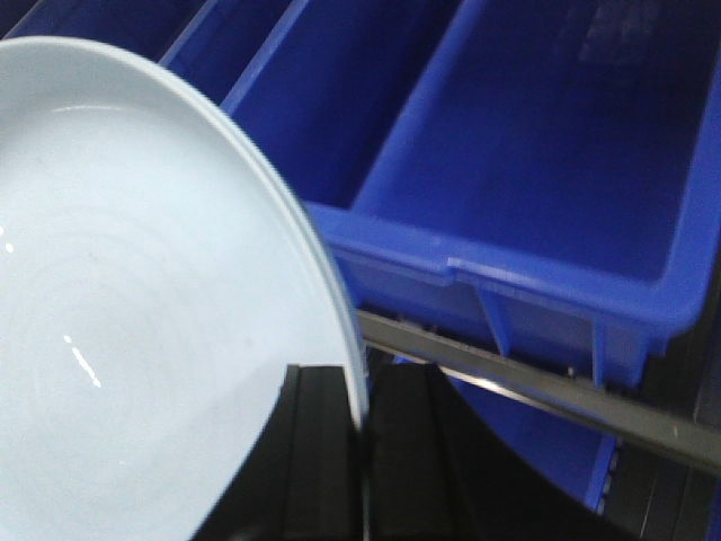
nearest pick (the surface at [465, 130], the surface at [205, 133]) ... The surface at [205, 133]
the plate located at [136, 283] vs the surface at [715, 207] farther ... The surface at [715, 207]
the surface at [361, 371] z distance from camera ... 0.105 m
more remote of the surface at [477, 95] and the surface at [552, 375] ... The surface at [477, 95]
